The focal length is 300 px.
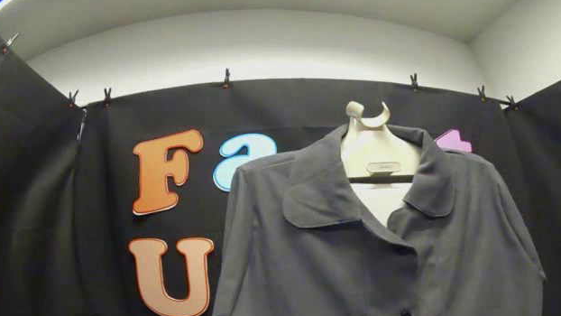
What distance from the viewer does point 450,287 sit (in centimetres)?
28.7

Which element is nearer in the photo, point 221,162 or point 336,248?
point 336,248

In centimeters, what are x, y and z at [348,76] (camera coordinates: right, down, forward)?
(29.7, -45.5, 133.1)

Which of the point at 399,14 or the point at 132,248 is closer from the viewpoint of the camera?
the point at 132,248

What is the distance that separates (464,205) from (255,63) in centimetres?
202.1

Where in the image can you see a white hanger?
(376,147)

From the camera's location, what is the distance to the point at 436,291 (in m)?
0.286

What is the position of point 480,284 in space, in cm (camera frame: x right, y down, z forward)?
(25.9, 17.5, 28.4)

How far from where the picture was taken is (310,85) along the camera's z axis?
4.175 ft

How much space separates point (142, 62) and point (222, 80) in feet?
4.151

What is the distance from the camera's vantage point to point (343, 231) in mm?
333

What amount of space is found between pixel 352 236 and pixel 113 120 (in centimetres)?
125.7

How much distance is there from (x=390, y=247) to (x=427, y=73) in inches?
93.77

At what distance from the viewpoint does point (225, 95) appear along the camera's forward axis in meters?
1.252

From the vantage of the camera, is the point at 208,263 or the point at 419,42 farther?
the point at 419,42

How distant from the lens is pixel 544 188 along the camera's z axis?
3.005 ft

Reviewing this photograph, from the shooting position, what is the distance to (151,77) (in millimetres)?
2022

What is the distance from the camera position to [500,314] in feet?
0.833
